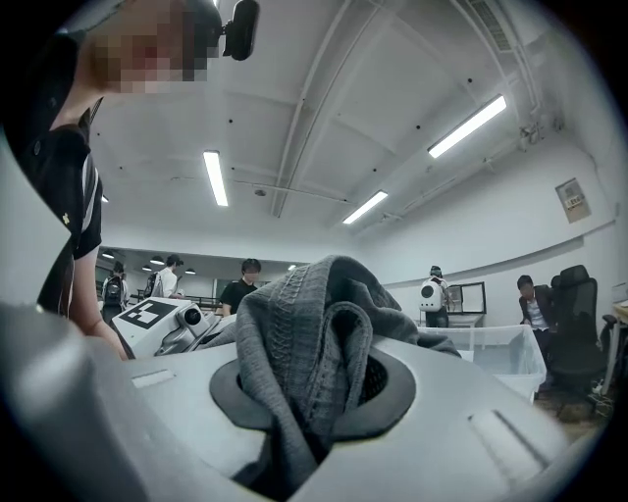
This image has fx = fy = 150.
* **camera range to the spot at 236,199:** 11.0 ft
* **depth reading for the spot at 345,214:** 12.1 ft
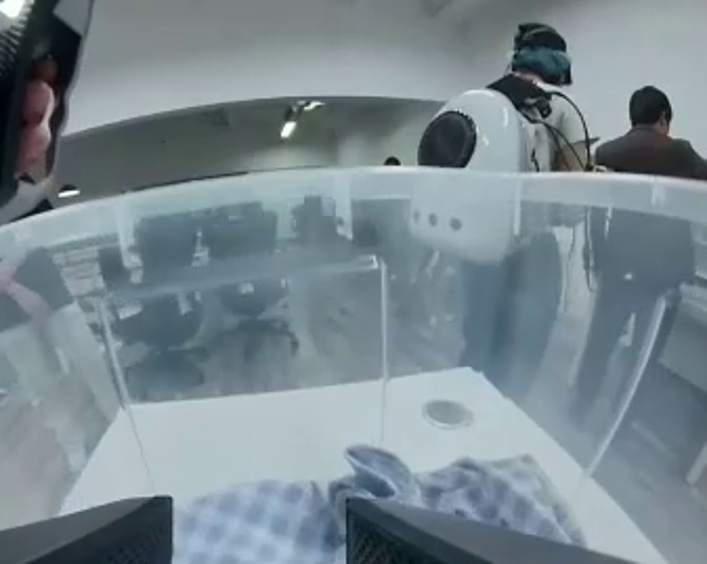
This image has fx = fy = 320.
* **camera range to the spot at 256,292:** 0.6 ft
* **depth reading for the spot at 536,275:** 0.7 ft
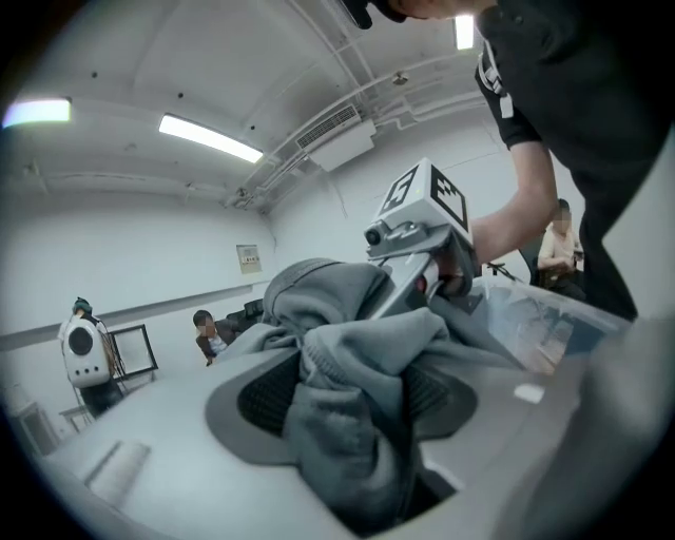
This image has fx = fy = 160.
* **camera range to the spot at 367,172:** 7.6 ft
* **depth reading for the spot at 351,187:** 8.1 ft
